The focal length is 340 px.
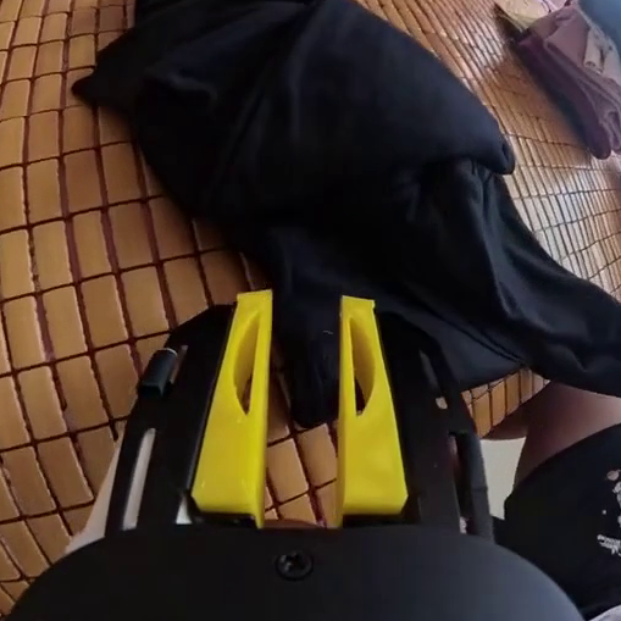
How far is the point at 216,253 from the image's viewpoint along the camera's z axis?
0.620 ft

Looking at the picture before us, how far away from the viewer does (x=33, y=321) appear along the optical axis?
0.145m

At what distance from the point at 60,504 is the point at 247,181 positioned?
0.199m

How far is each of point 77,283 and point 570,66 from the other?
0.651 meters

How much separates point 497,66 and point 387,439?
53.9 centimetres

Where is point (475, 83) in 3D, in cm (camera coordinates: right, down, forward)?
(19.8, -26.7, 32.5)

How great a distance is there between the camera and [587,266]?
14.38 inches

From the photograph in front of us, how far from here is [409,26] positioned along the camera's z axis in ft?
0.999

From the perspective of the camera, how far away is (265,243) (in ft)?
0.609

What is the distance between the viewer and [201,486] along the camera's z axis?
63 mm

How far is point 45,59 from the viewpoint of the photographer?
154mm

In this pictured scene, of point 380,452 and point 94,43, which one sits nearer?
point 380,452

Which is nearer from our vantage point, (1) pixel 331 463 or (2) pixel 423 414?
(2) pixel 423 414

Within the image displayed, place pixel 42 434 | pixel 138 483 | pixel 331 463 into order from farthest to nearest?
pixel 331 463 → pixel 42 434 → pixel 138 483

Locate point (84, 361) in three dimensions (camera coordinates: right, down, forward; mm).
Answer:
(-117, 28, 154)

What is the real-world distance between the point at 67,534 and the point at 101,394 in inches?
3.35

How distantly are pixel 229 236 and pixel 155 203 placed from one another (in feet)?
0.157

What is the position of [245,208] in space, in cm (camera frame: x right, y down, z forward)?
(-3.4, -5.4, 17.4)

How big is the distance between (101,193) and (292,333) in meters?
0.135

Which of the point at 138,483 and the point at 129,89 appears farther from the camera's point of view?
the point at 129,89

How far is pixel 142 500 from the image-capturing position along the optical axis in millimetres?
59

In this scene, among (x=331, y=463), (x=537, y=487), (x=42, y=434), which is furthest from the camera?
(x=537, y=487)

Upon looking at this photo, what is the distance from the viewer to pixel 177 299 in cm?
17.7
